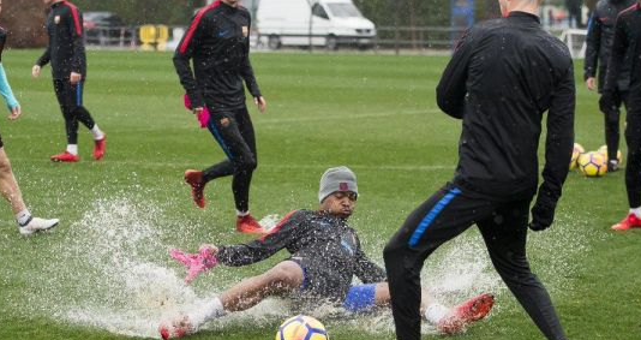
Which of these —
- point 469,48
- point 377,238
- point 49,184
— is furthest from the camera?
point 49,184

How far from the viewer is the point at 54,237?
33.8 ft

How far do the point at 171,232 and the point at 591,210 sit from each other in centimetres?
421

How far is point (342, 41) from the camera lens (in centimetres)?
5207

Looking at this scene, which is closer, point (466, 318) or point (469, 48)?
point (469, 48)

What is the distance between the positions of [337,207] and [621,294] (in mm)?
2155

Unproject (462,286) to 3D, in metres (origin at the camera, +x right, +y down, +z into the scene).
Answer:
(0.99, 0.81, 8.41)

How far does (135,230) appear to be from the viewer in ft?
34.6

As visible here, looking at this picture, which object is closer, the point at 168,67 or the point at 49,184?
the point at 49,184

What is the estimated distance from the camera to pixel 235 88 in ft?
36.3

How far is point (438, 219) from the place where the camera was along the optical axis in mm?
6005

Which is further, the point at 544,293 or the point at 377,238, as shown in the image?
the point at 377,238

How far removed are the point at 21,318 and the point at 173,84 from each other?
77.9 ft

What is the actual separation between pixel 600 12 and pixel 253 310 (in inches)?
330

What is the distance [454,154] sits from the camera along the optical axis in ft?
54.9

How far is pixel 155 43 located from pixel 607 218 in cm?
4360

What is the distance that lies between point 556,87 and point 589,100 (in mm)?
21558

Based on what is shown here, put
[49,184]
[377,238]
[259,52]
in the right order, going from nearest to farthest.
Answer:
[377,238], [49,184], [259,52]

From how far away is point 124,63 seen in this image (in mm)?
41036

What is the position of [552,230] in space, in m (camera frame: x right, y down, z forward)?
(2.06, 0.53, 10.77)

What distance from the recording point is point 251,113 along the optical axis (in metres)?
23.0

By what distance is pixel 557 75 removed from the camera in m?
5.97

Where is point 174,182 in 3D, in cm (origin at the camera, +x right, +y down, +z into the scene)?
(-166, 14, 1376)
